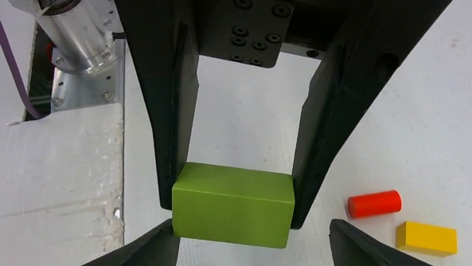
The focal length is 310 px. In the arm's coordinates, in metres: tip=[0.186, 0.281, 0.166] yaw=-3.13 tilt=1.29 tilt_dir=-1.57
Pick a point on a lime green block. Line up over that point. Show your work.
Lime green block: at (227, 204)
Spot straight below the gripper: (258, 218)
Error right in the picture ≈ -0.014 m
Error up in the picture ≈ 0.002 m
Picture right, in the arm's axes = (cos(yaw), sin(yaw)) = (cos(-3.13), sin(-3.13)) = (-1.000, -0.012)
Picture up, in the arm's axes = (-sin(yaw), cos(yaw)) = (0.012, -1.000)
Move = error right * picture right + error up * picture up = -0.014 * (-1.000, -0.012) + 0.002 * (0.012, -1.000) = (0.014, -0.002) m
New position = tip + move = (0.186, 0.281) + (0.014, -0.002) = (0.200, 0.279) m
Length of the move = sqrt(0.014^2 + (-0.002)^2) = 0.014 m
Lined up to begin with (within 0.02 m)? 0.014 < 0.02, so yes
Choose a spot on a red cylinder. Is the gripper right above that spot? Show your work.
Red cylinder: at (380, 203)
Spot straight below the gripper: (258, 218)
Error right in the picture ≈ 0.129 m
Error up in the picture ≈ 0.067 m
Picture right, in the arm's axes = (cos(yaw), sin(yaw)) = (cos(-3.13), sin(-3.13)) = (-1.000, -0.012)
Picture up, in the arm's axes = (-sin(yaw), cos(yaw)) = (0.012, -1.000)
Move = error right * picture right + error up * picture up = 0.129 * (-1.000, -0.012) + 0.067 * (0.012, -1.000) = (-0.128, -0.069) m
New position = tip + move = (0.186, 0.281) + (-0.128, -0.069) = (0.058, 0.212) m
Length of the move = sqrt((-0.128)^2 + (-0.069)^2) = 0.145 m
Lined up (within 0.02 m)? 0.145 >= 0.02, so no
